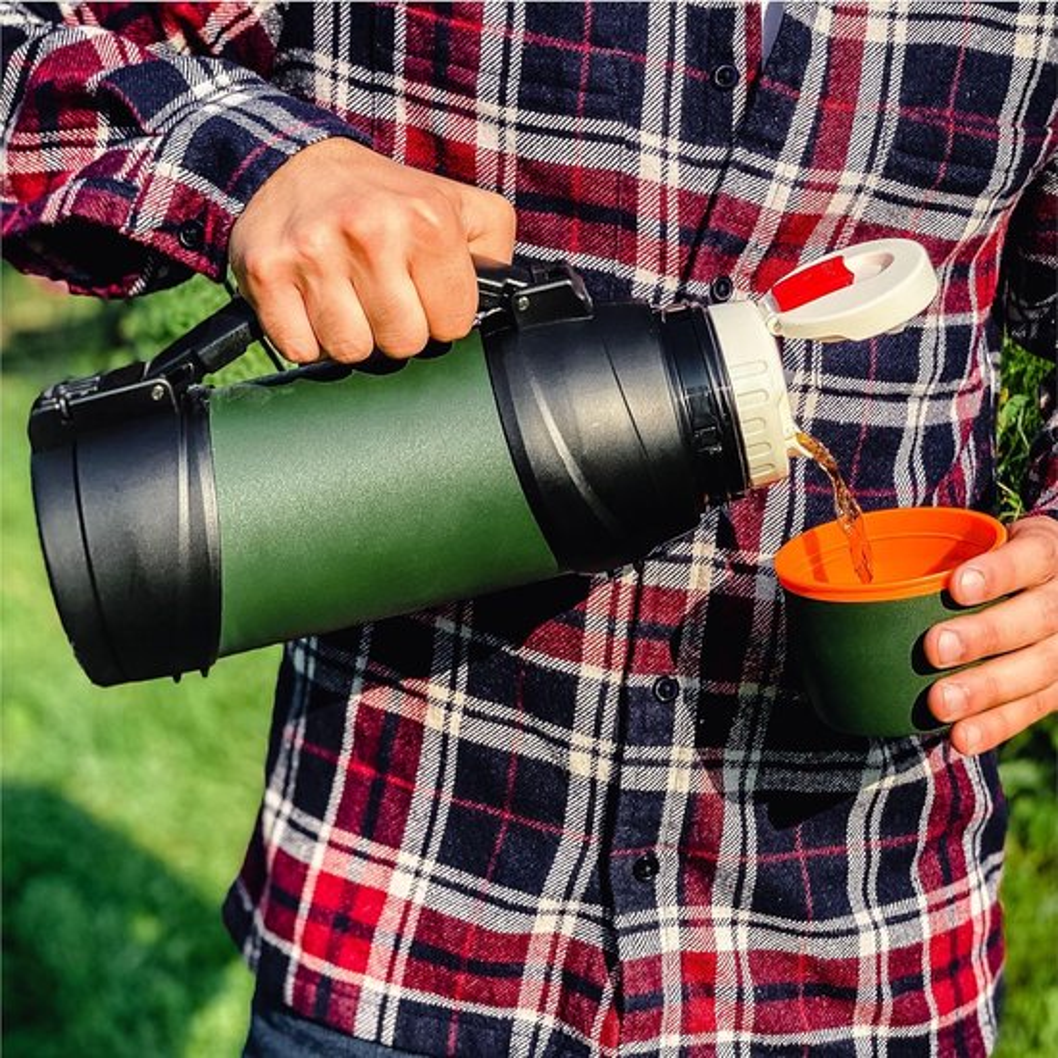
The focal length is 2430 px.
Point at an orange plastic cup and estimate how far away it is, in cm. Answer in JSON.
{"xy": [876, 612], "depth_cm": 86.4}
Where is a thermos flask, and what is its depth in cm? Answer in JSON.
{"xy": [414, 456], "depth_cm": 84.3}
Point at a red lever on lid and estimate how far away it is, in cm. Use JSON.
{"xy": [812, 283], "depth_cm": 85.9}
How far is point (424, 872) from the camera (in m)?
1.012
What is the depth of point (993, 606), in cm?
89.1
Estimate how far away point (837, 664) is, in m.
0.882
